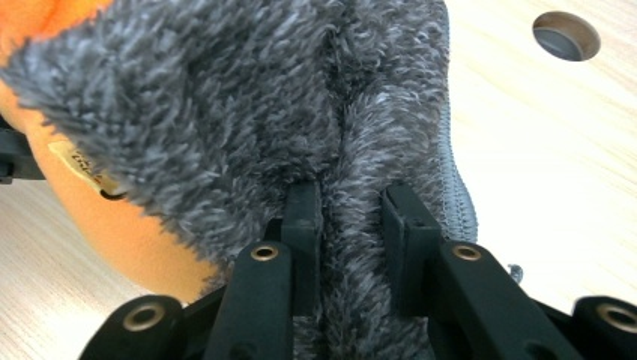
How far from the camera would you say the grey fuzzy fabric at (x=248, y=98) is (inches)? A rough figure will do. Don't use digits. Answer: Three inches.
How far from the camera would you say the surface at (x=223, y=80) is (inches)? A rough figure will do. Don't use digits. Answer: Three inches.
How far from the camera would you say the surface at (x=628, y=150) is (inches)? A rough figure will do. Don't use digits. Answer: Eight inches.
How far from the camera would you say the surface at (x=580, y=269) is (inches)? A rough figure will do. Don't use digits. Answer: Seven inches.
